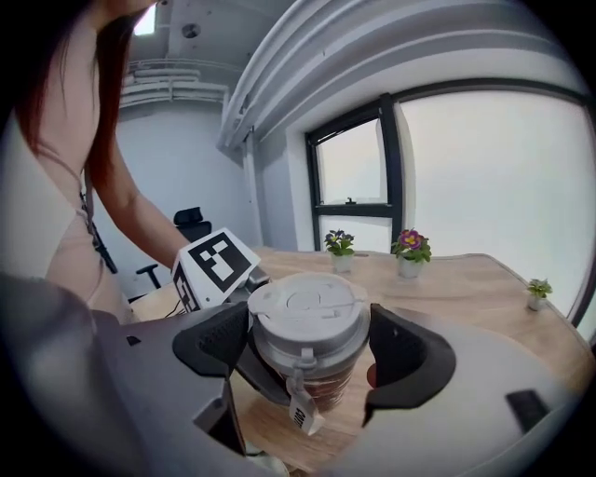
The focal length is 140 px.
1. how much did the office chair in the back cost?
i can't tell what the chair cost from a photo.
2. The point at [206, 270] is how far from the lid seen at [307, 312] in centimetres? Just the number.
9.9
3. I'd like the distance from the camera to the lid seen at [307, 312]. Report lengths in centimetres. Just the number.
7.1
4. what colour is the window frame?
the window frame is black.
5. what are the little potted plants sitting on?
they're sitting on the wooden table.
